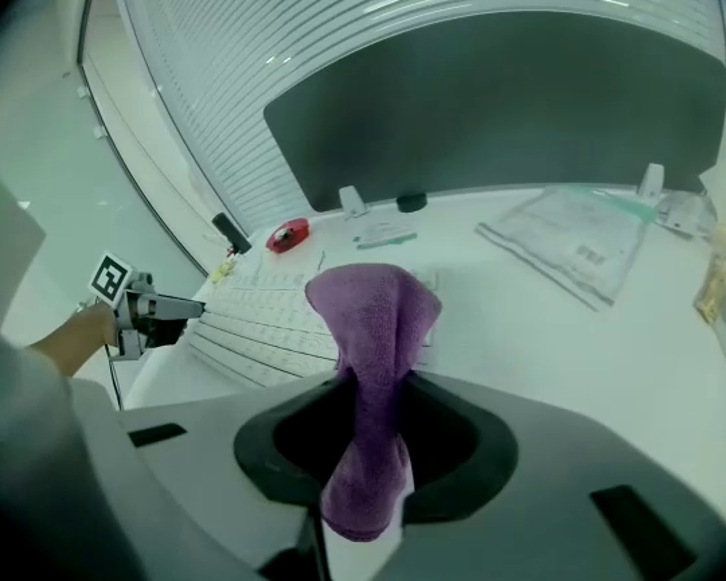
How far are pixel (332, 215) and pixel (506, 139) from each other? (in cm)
~35.8 centimeters.

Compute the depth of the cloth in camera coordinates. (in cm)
~10.2 centimeters.

